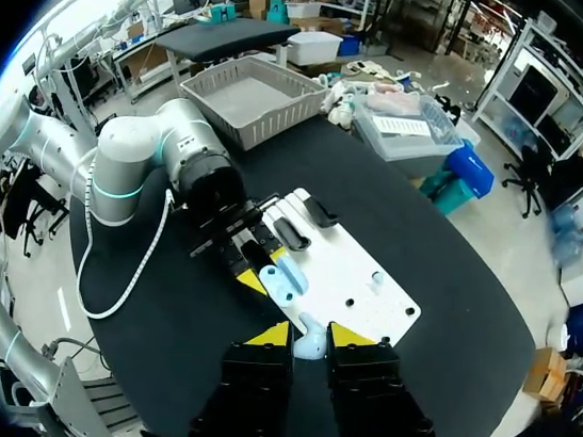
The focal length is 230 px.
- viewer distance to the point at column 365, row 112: 604 mm
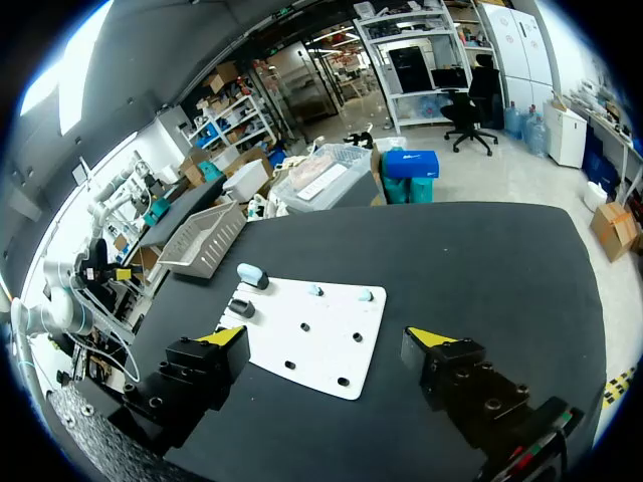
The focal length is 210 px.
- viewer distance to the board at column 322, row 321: 291 mm
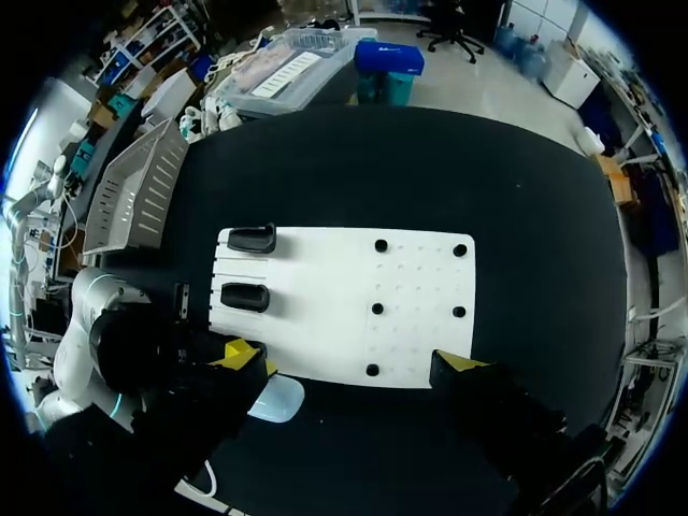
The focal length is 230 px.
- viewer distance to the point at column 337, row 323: 217 mm
